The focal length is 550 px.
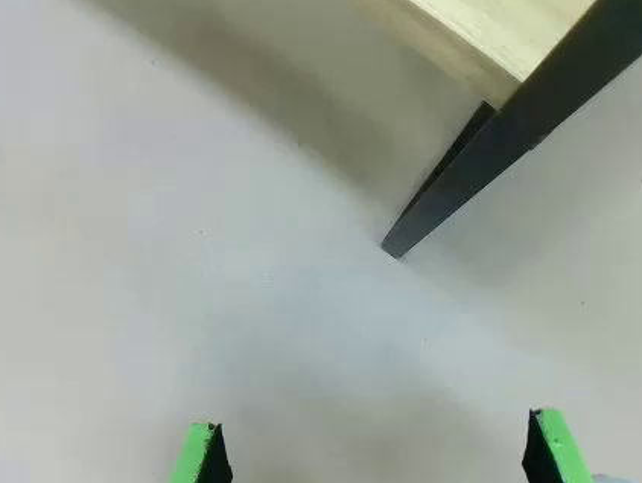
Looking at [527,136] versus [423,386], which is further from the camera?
[423,386]

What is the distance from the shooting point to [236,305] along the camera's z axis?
0.252 meters

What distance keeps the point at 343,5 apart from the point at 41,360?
0.800 feet

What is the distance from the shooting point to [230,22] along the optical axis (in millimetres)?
280

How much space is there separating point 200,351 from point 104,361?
0.048 meters

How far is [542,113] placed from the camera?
0.105m

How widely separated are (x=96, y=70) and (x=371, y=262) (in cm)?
17.9

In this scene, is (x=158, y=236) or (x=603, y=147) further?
(x=603, y=147)

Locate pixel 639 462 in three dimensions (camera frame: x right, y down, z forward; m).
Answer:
(0.176, 0.120, 0.249)

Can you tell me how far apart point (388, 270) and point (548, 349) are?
0.303 feet

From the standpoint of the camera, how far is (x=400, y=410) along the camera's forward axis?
0.811 feet

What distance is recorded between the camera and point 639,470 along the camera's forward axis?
0.813 feet

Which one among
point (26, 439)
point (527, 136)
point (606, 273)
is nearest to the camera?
point (527, 136)

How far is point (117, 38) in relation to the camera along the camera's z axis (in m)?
0.274

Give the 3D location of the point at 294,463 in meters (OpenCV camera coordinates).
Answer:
(-0.013, 0.103, 0.239)

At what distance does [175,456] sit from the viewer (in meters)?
0.236

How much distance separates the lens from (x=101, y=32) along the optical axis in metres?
0.274

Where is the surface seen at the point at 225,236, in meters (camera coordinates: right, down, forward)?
(-0.045, -0.002, 0.257)

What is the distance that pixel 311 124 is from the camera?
271mm

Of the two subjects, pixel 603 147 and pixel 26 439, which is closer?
pixel 26 439

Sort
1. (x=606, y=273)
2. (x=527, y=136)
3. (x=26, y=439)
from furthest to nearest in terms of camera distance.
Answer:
(x=606, y=273), (x=26, y=439), (x=527, y=136)

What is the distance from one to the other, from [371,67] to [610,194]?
15.0 cm

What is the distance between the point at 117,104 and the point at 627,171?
284 millimetres
